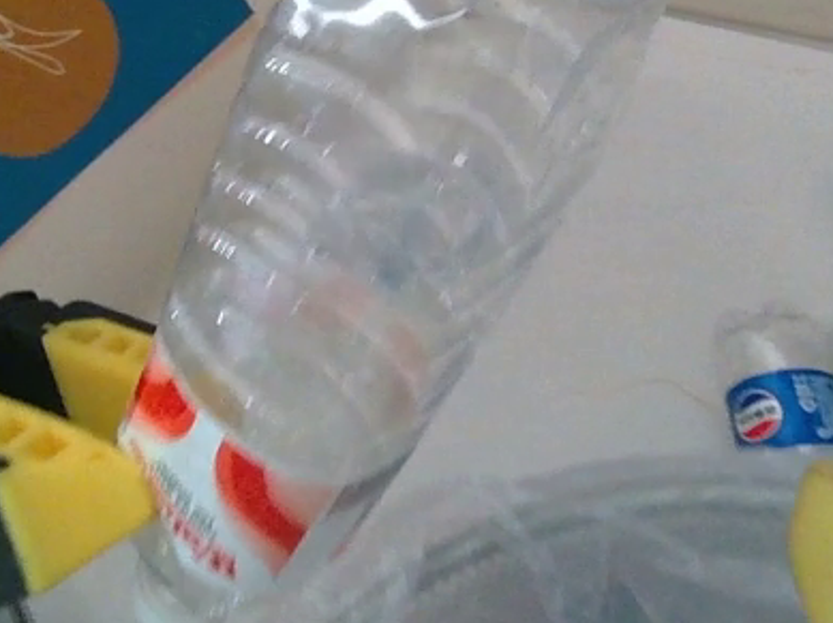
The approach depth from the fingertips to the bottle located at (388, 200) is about 2.7 in.
